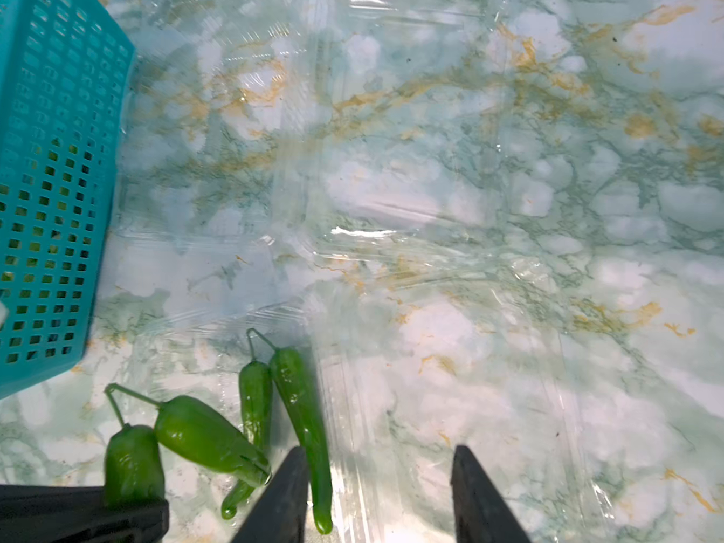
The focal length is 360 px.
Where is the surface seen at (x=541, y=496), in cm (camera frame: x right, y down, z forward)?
(10.1, 11.8, 20.5)

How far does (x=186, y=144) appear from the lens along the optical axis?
30.4 centimetres

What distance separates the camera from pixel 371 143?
25.7cm

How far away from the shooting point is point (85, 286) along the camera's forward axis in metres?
0.30

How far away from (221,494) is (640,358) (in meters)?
0.28

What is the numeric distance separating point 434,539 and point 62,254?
31.9 cm

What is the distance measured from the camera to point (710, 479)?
18.5 cm

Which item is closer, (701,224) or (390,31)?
(701,224)

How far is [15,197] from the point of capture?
0.785ft

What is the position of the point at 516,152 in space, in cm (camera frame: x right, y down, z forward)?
(10.0, -7.2, 23.0)

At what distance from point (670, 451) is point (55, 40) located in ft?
1.49

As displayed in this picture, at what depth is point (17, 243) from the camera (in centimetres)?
24.8

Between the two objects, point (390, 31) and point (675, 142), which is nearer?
point (675, 142)

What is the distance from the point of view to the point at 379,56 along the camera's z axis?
26.4 cm

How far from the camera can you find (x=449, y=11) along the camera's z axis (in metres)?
0.25

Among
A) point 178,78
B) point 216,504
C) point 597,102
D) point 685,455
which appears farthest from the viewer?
point 178,78

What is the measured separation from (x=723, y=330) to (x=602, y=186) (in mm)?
94

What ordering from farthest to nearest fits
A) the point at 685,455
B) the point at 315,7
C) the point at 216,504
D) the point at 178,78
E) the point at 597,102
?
1. the point at 178,78
2. the point at 315,7
3. the point at 216,504
4. the point at 597,102
5. the point at 685,455

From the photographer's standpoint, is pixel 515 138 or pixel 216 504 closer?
pixel 515 138

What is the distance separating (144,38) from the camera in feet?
1.09

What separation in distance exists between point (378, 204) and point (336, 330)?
0.282 feet

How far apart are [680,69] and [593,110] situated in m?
0.05

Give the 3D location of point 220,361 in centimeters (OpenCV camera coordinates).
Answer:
(-10.3, 6.1, 26.9)
